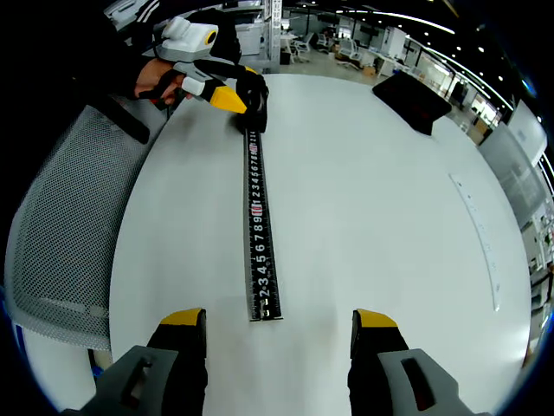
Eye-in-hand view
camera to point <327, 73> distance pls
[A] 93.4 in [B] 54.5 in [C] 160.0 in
[A]
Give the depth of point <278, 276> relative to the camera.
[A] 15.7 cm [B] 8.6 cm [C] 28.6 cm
[A]
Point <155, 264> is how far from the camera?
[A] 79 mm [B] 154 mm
[B]
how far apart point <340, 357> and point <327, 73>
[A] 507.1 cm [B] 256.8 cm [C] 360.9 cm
[C]
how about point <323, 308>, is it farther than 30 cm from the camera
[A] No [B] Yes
[A]
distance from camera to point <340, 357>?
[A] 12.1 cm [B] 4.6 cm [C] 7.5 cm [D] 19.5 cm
[A]
